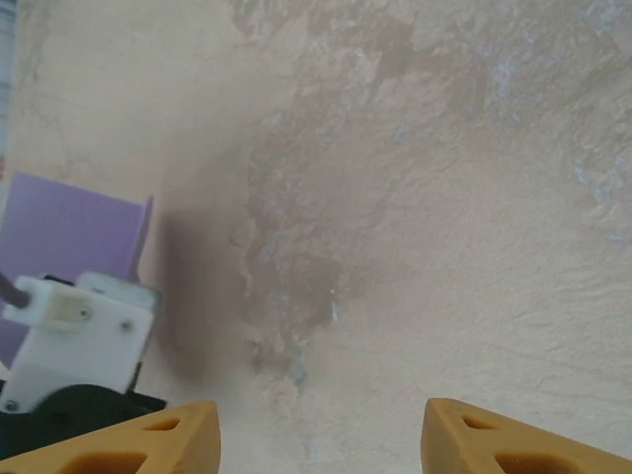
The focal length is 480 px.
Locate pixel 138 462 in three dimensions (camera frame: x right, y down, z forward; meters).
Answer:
(-0.026, 0.033, 0.070)

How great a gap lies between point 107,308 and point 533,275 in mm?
192

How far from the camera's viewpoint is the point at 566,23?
0.194 metres

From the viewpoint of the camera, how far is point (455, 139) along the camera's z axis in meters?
0.222

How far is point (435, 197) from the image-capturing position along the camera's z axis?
0.743ft

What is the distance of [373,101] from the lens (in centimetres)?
25.3

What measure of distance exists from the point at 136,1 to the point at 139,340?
1.087ft

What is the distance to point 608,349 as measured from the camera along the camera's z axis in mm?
176

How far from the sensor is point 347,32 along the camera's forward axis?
0.880ft

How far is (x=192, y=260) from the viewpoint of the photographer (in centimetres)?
34.7

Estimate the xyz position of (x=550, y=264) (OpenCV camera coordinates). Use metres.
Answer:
(0.093, 0.011, 0.191)

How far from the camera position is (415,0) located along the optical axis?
241 mm

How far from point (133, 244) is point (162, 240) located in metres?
0.083

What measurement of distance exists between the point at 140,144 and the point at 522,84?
0.310 metres

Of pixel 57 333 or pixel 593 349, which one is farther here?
pixel 57 333

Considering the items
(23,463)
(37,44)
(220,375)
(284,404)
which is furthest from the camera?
(37,44)

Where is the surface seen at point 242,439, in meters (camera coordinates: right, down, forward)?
(-0.046, 0.127, 0.300)

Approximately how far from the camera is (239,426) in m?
0.302

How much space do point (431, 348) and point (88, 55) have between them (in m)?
0.451

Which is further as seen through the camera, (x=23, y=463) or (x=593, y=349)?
(x=593, y=349)

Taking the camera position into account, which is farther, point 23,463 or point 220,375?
point 220,375

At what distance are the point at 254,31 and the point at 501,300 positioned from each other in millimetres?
233

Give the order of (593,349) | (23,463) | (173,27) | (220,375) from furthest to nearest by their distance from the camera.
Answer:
(173,27) → (220,375) → (593,349) → (23,463)
